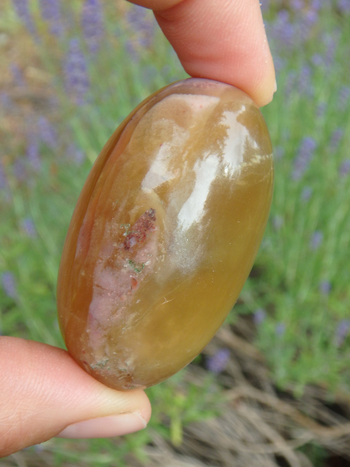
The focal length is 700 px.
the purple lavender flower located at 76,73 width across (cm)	1.4
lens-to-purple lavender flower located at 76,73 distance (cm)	41.3
